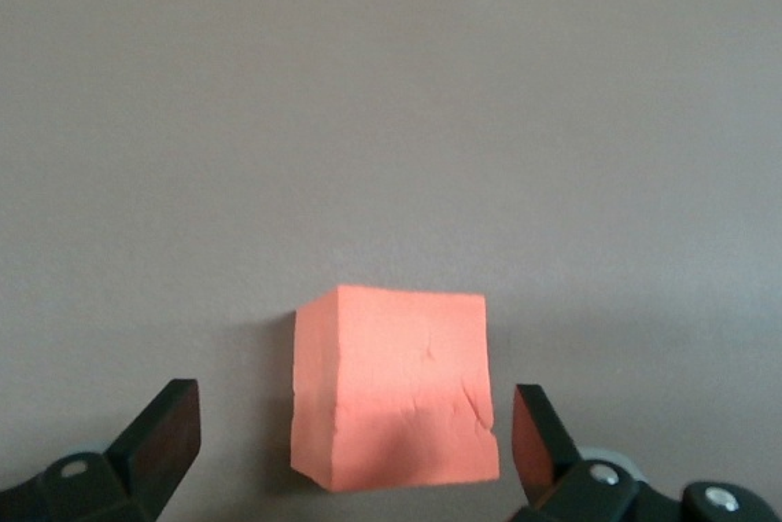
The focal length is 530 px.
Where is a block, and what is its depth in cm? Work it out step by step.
Pixel: (391, 379)
Opposite edges: (386, 291), (396, 487)
Span in the image = √((396 − 386)² + (487 − 291)²) = 196 px
Physical span ≈ 5.9 cm
Distance = focal length × physical span ÷ span in the image = 530 × 5.9 ÷ 196 = 16.0 cm
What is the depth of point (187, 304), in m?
0.21
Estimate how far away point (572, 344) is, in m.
0.27
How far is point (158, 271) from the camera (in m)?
0.21
